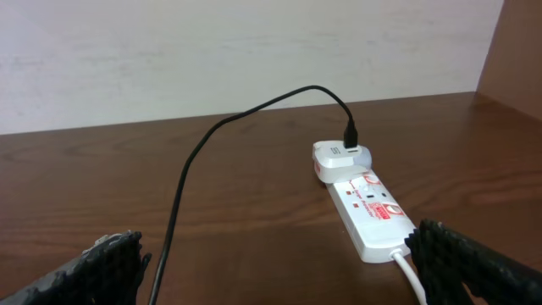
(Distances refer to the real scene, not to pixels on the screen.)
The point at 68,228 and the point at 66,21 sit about 38.5 cm from each other.
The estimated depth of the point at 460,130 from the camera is 49.7 cm.
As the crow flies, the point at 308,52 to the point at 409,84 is 24.8 cm.
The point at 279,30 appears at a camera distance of 53.9 cm.
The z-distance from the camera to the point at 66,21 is 49.6 cm.
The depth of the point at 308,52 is 56.5 cm.
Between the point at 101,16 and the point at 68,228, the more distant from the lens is the point at 101,16.
